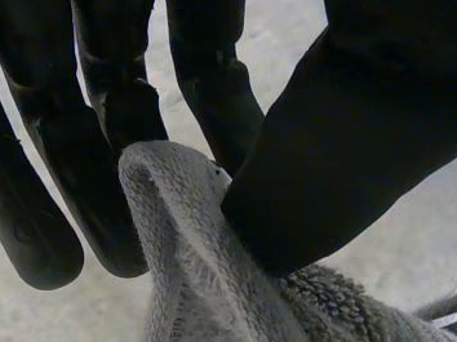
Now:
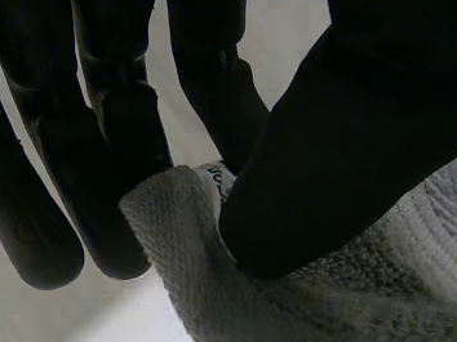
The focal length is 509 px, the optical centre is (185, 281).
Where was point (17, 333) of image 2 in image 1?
out of view
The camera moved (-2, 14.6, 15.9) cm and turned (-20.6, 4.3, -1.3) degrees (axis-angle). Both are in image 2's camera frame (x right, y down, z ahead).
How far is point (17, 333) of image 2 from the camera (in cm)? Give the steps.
In image 1: out of view, so can't triangulate
Estimated depth ≈ 59.4 cm
